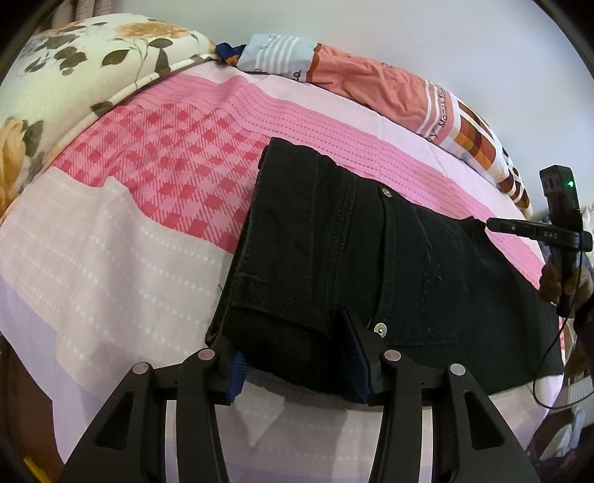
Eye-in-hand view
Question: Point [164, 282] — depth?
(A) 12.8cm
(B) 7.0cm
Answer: A

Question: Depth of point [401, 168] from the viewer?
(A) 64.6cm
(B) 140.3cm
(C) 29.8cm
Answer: C

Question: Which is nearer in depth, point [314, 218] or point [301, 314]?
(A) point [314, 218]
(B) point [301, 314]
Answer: B

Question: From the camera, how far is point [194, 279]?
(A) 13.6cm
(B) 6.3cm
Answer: A

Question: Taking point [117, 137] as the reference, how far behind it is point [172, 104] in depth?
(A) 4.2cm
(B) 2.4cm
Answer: A

